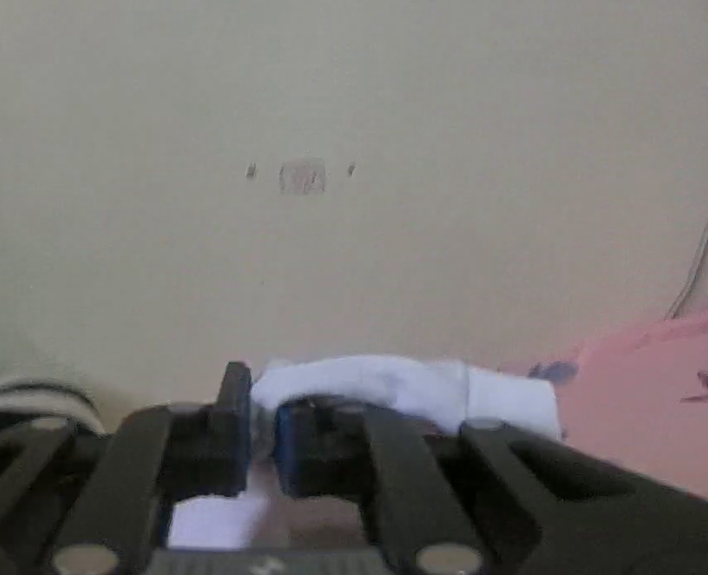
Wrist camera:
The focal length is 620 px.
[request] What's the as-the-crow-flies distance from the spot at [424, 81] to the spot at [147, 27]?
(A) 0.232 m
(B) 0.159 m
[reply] A
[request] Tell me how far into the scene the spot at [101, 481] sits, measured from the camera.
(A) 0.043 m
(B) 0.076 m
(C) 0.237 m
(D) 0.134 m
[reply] B
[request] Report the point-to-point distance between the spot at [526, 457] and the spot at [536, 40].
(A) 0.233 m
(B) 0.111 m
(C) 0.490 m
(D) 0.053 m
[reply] C
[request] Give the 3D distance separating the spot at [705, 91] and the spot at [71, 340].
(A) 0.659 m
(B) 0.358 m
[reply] A
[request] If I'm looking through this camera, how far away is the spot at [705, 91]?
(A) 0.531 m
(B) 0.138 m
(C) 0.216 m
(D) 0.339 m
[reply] A
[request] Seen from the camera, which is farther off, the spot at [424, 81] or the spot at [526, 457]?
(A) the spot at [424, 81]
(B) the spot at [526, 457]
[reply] A
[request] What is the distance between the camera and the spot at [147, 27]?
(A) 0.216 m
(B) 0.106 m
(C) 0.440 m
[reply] C
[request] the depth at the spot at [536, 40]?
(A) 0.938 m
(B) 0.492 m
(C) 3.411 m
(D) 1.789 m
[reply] B
